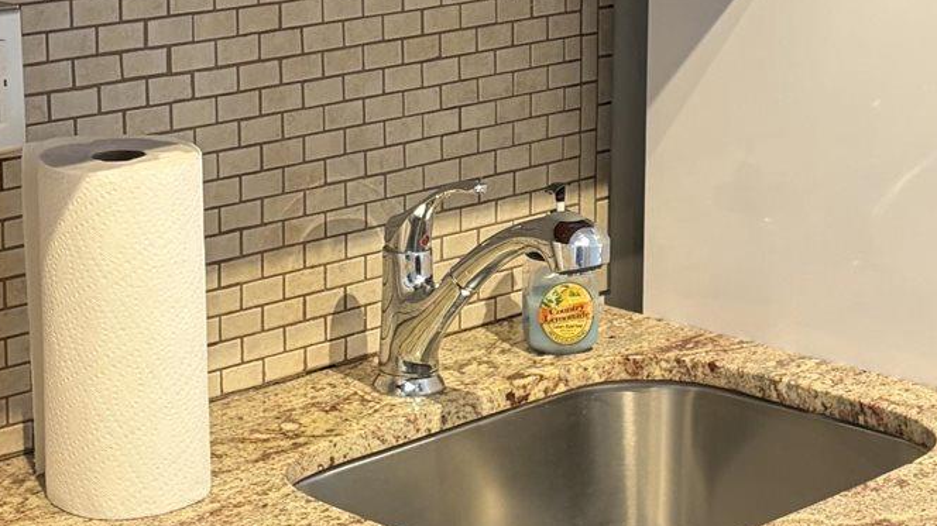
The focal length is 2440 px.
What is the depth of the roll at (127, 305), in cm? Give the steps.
Edge pixels: (110, 139), (122, 517)
Actual size ≈ 30.1 cm
Apparent size = √((122 − 110)² + (517 − 139)²) = 378 px
Depth = focal length × actual size ÷ apparent size = 2440 × 30.1 ÷ 378 = 194.3 cm
